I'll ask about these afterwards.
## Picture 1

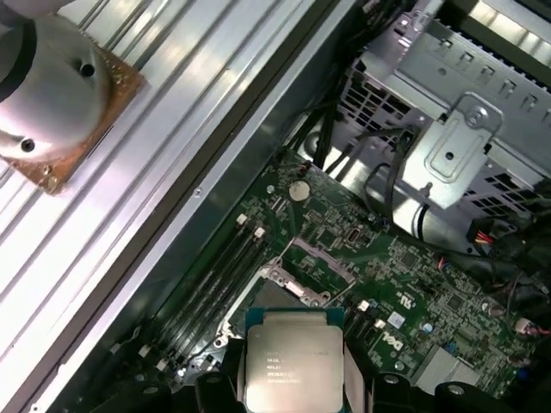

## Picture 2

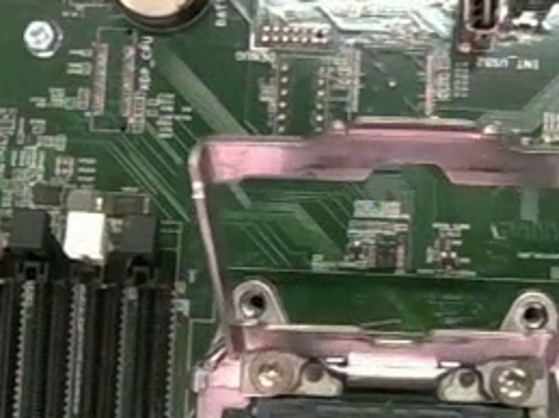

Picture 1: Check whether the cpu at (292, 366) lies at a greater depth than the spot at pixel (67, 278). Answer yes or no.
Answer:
No
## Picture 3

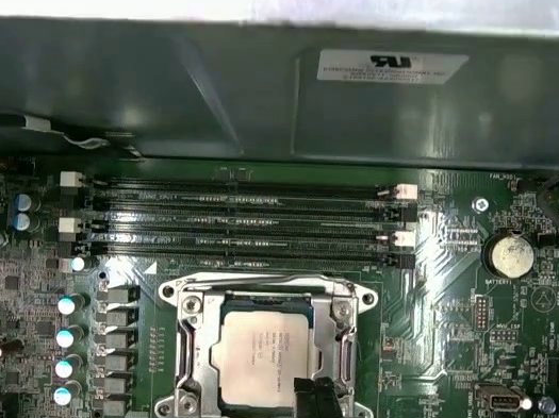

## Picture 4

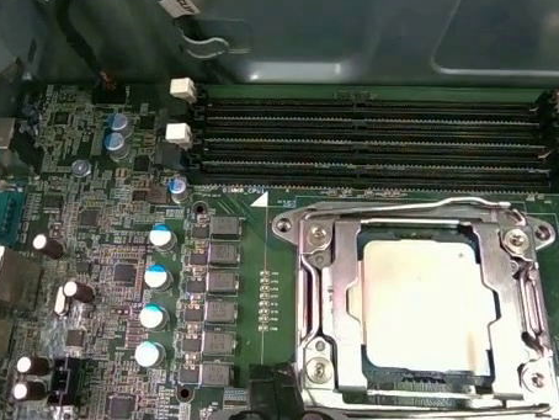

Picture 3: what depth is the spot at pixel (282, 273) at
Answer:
19.7 cm
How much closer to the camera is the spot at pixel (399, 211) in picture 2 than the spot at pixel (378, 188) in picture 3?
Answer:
2.6 cm
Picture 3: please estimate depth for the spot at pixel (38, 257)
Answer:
20.1 cm
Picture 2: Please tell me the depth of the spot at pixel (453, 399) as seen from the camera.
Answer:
15.9 cm
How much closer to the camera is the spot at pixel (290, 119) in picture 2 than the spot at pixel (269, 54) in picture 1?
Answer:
18.7 cm
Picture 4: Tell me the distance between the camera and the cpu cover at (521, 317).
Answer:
16.8 cm
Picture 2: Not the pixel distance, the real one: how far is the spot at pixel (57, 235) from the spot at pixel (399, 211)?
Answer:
6.8 cm
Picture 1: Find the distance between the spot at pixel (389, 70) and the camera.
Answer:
25.9 cm
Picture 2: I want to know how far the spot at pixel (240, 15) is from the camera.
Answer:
17.7 cm
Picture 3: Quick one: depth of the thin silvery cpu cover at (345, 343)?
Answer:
18.9 cm
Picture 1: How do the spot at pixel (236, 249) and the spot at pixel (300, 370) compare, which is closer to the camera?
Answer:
The spot at pixel (300, 370)
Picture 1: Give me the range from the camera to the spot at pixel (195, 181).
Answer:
18.1 cm
